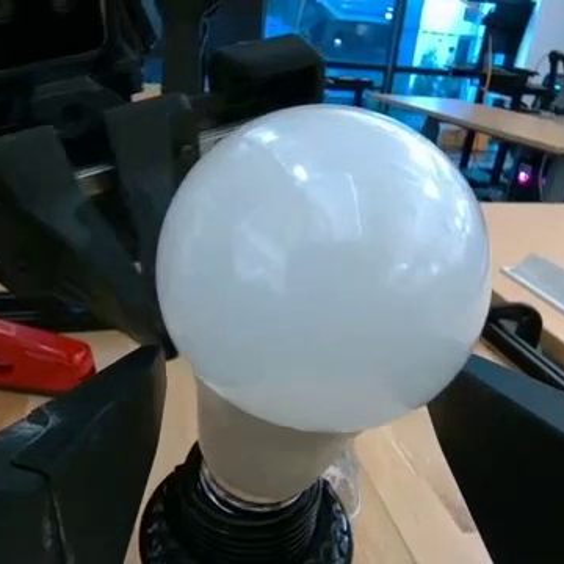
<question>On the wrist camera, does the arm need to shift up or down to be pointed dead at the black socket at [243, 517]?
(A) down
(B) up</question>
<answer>(A)</answer>
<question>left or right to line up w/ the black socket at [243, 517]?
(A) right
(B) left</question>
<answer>(B)</answer>
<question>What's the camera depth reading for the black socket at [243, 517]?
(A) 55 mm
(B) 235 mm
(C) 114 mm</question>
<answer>(C)</answer>
